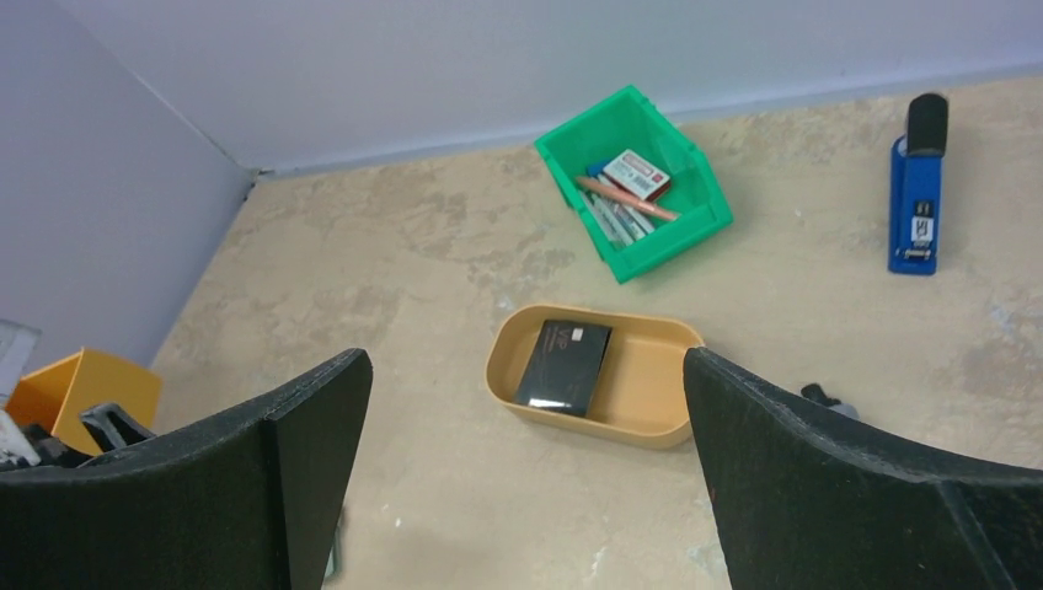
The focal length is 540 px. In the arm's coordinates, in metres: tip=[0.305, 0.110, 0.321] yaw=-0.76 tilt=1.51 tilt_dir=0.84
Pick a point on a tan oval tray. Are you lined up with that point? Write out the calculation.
Tan oval tray: at (638, 411)
Spot straight below the gripper: (688, 553)
Offset right in the image ≈ -0.022 m
Offset up in the image ≈ 0.112 m
Image right, in the arm's axes = (cos(yaw), sin(yaw)) = (cos(-0.76), sin(-0.76)) = (0.725, -0.689)
Image up, in the arm's axes = (-sin(yaw), cos(yaw)) = (0.689, 0.725)
Move = offset right · image right + offset up · image up = -0.022 · (0.725, -0.689) + 0.112 · (0.689, 0.725) = (0.061, 0.096) m
New position = tip + move = (0.305, 0.110) + (0.061, 0.096) = (0.366, 0.206) m
Length of the move = √(0.061² + 0.096²) = 0.114 m
Lined up (within 0.02 m)? 0.114 ≥ 0.02, so no
